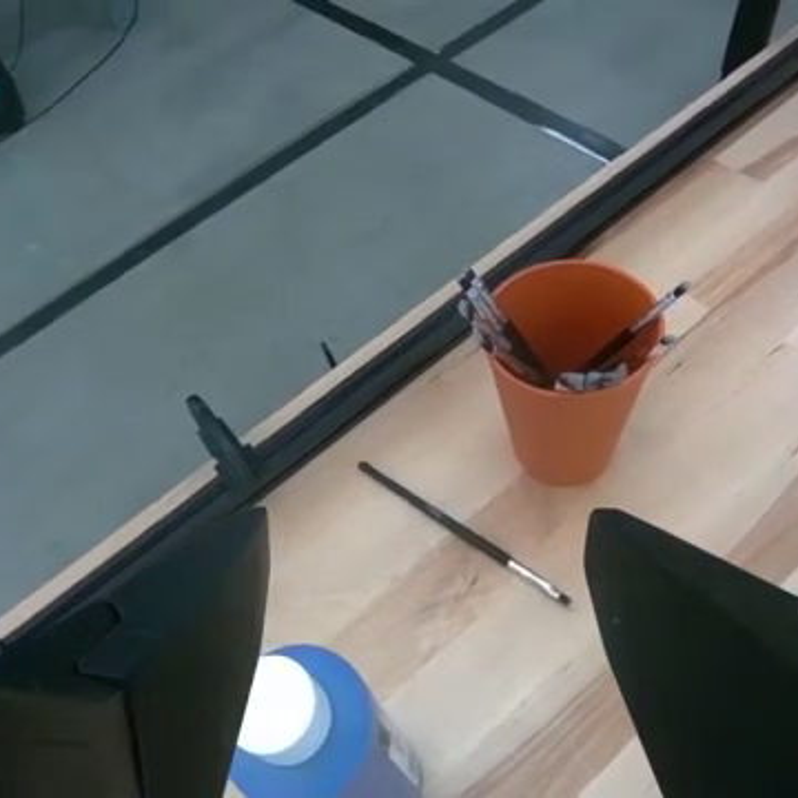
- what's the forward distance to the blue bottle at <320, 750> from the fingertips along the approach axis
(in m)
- 0.07 meters along the approach axis.
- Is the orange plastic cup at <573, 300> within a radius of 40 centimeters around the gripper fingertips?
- yes
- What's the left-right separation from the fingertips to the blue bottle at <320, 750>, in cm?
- It comes to 3 centimeters left.
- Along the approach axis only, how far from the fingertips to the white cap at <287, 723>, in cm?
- Around 6 centimeters forward.
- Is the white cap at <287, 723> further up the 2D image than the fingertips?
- No.
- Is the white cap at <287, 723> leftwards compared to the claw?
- yes
